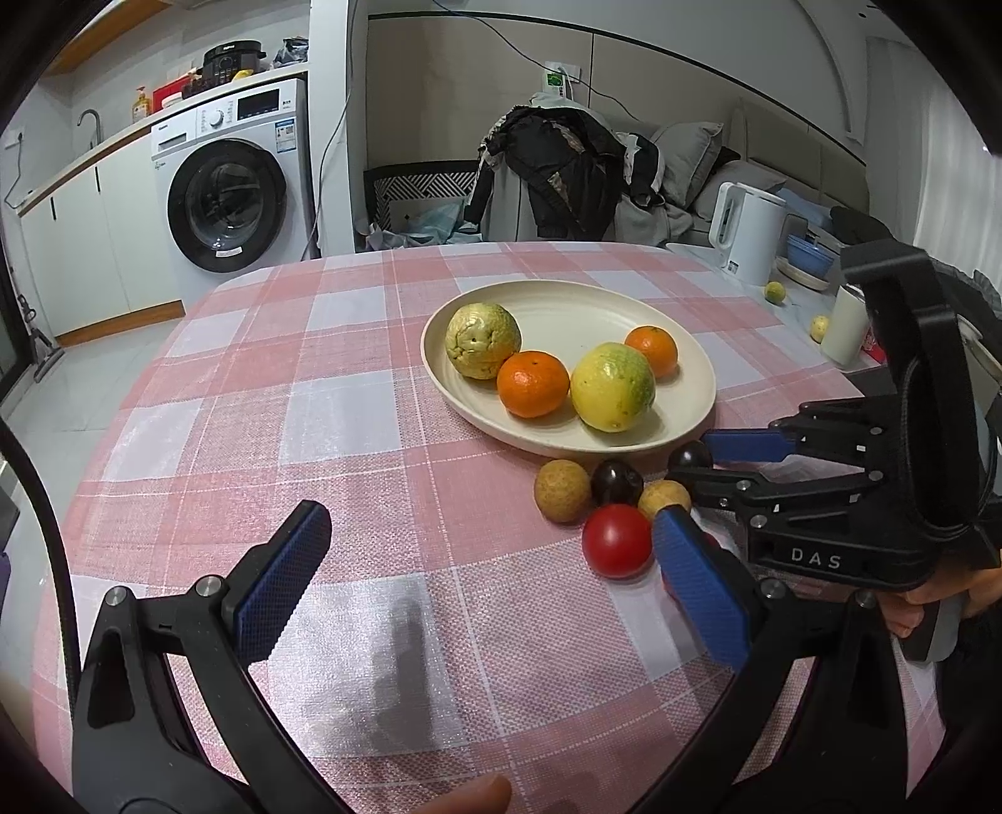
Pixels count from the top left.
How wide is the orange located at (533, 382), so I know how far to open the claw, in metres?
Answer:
It measures about 0.049 m.
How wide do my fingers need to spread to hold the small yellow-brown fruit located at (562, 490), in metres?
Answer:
It measures about 0.030 m.
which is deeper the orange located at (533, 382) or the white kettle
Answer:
I think the white kettle.
